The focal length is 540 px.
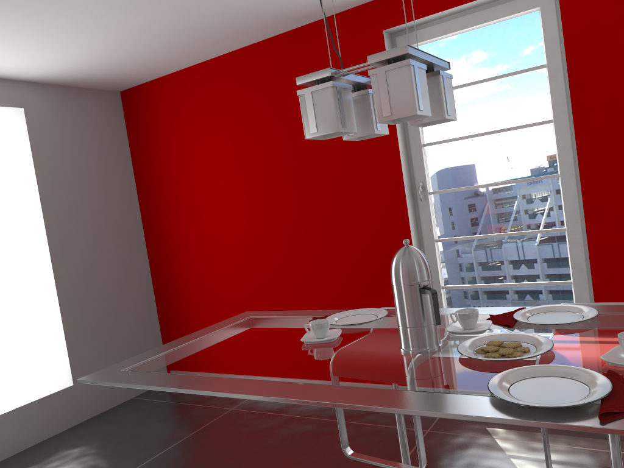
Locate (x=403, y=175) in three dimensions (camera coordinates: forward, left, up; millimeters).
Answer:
(3436, -579, 370)

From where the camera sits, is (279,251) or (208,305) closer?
(279,251)

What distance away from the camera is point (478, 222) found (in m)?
3.35

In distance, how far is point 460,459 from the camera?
2.76 meters

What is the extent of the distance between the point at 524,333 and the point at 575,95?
200 centimetres

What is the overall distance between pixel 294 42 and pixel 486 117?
141cm

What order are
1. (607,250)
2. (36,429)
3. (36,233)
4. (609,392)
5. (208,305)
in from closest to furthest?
(609,392), (607,250), (36,429), (36,233), (208,305)

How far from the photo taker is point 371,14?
11.2 ft

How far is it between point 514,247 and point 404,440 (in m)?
1.45

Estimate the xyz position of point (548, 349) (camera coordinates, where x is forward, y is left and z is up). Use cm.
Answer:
(120, -53, -26)

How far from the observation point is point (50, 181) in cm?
410

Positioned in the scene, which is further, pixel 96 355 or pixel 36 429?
pixel 96 355

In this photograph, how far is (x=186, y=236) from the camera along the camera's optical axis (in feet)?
14.8

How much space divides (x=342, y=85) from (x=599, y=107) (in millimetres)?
2065

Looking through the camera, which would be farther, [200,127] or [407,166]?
[200,127]

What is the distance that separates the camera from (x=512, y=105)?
124 inches

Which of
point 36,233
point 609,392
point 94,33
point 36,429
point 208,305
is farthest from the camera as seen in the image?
point 208,305

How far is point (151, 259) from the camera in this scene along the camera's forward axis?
15.7ft

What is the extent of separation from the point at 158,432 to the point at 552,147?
311cm

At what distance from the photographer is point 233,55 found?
4018mm

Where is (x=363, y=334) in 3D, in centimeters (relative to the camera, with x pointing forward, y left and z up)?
(162, -15, -30)

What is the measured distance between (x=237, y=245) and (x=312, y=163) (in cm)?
94

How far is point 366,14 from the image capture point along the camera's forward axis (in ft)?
11.2
